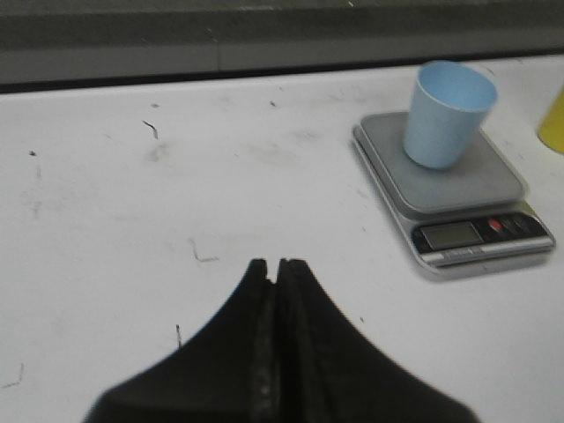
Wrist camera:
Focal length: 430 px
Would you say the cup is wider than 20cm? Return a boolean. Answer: False
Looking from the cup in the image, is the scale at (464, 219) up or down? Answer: Down
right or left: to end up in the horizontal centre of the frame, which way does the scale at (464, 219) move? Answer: Left
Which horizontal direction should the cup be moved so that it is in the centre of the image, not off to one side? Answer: Left
